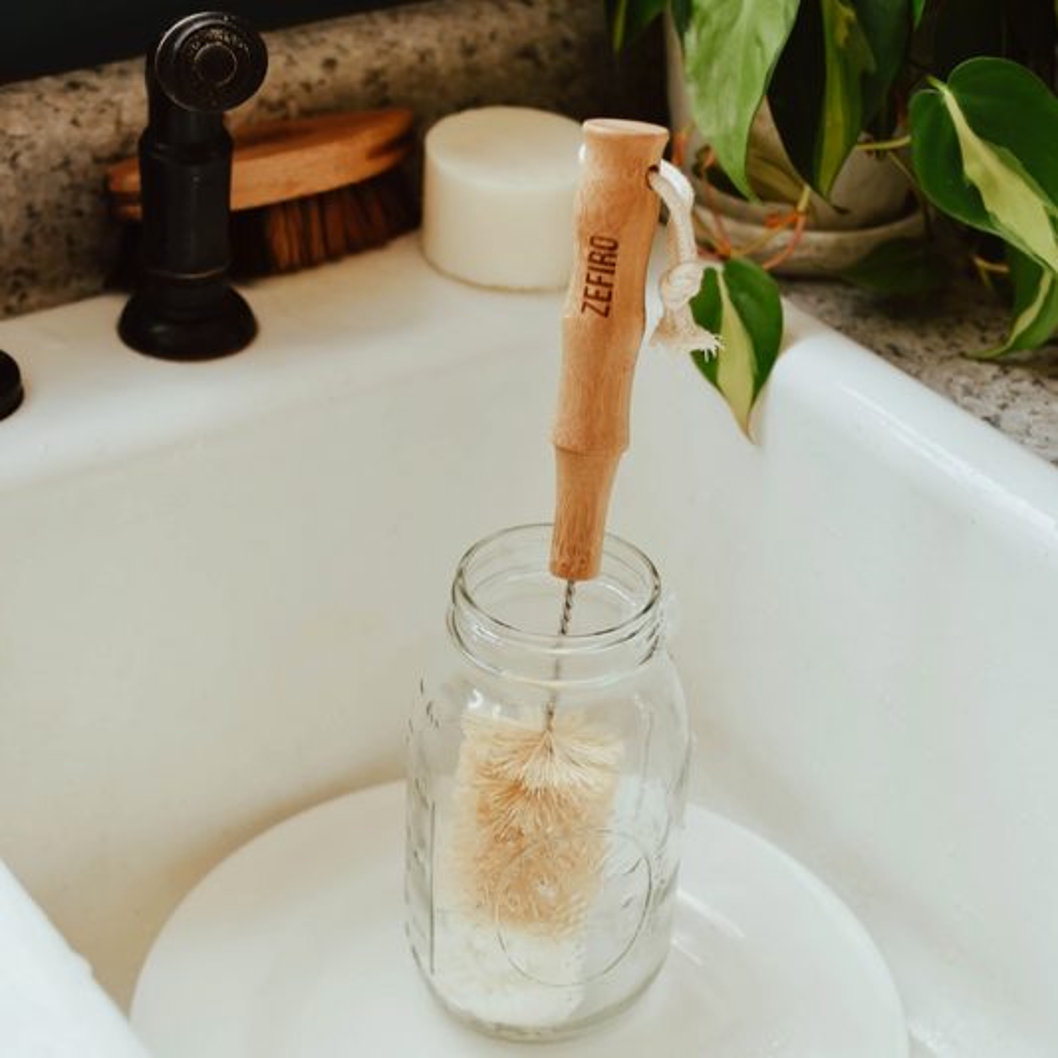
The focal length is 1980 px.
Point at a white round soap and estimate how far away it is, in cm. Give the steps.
Location: (503, 197)
Endpoints: (503, 108), (503, 286)
Size in the image = 286 − 108 = 178 px
Real size ≈ 7.5 cm
Distance = focal length × real size ÷ size in the image = 1980 × 7.5 ÷ 178 = 83.4 cm
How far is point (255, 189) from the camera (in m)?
0.792
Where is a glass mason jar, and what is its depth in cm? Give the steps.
Location: (544, 793)
Endpoints: (532, 1039), (548, 527)
Size in the image = √((548 − 532)² + (1039 − 527)²) = 512 px
Real size ≈ 17.9 cm
Distance = focal length × real size ÷ size in the image = 1980 × 17.9 ÷ 512 = 69.2 cm
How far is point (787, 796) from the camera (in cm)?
82.9
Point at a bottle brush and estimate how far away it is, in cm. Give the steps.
Location: (554, 745)
Endpoints: (519, 929), (632, 126)
Size in the image = √((632 − 519)² + (929 − 126)²) = 811 px
Real size ≈ 27.1 cm
Distance = focal length × real size ÷ size in the image = 1980 × 27.1 ÷ 811 = 66.2 cm
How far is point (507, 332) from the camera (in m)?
0.816
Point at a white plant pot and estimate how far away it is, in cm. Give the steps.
Location: (824, 223)
Endpoints: (669, 112), (914, 237)
Size in the image = √((914 − 669)² + (237 − 112)²) = 275 px
Real size ≈ 11.8 cm
Distance = focal length × real size ÷ size in the image = 1980 × 11.8 ÷ 275 = 85.0 cm
